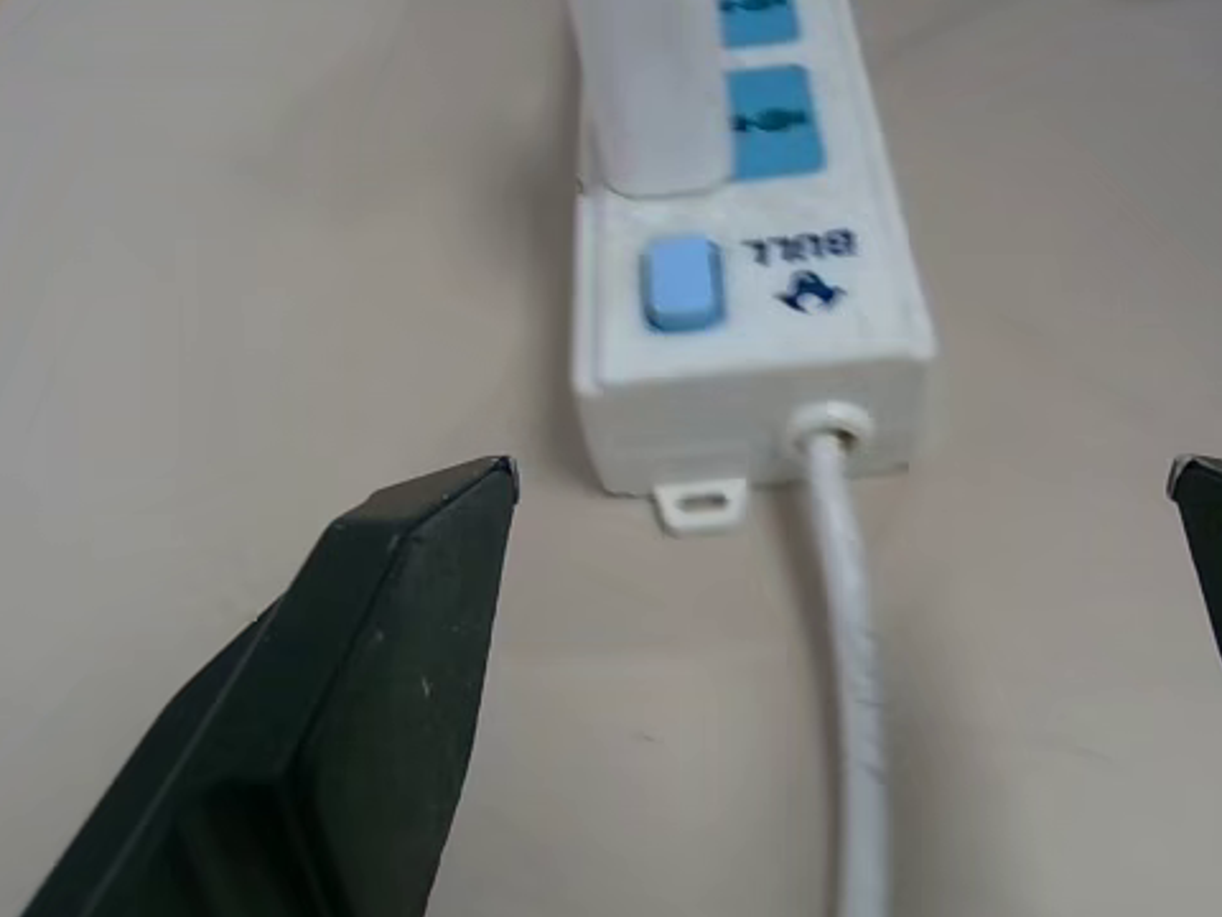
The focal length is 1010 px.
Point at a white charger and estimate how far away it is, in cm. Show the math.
Pixel: (640, 11)
Edges: (570, 21), (717, 8)
Size in the image = √((717 - 570)² + (21 - 8)²) = 148 px
Physical size ≈ 2.3 cm
Depth = focal length · physical size / size in the image = 1010 · 2.3 / 148 = 15.7 cm
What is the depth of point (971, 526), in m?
0.18
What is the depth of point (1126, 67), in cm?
25.6
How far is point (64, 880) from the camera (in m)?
0.06
